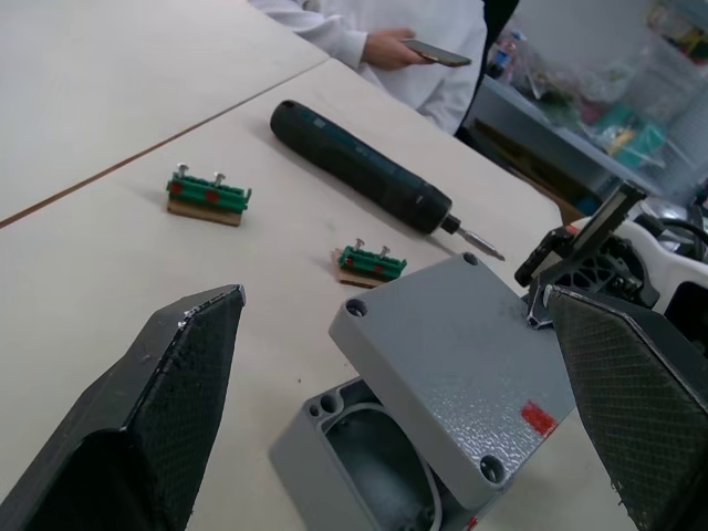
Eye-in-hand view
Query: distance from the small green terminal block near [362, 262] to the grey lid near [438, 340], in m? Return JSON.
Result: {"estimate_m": 0.143}
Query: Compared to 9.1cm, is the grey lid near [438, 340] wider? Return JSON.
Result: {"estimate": false}
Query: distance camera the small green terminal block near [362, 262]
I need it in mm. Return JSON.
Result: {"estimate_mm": 286}
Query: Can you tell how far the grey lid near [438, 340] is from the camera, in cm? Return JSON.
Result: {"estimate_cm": 14.8}
